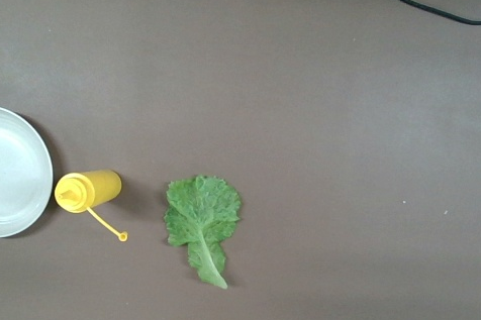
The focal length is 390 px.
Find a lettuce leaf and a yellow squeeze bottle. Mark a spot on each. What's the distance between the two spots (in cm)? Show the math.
Lettuce leaf: at (200, 217), depth ≈ 58.7 cm
Yellow squeeze bottle: at (79, 192), depth ≈ 46.3 cm
Difference across the image ≈ 14.6 cm
Depth difference = 58.7 - 46.3 = 12.4 cm
Straight-line distance = √(difference across the image² + depth difference²) = √(14.6² + 12.4²) = 19.2 cm
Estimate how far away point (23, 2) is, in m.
0.567
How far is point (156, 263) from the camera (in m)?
0.622
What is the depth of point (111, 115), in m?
0.588
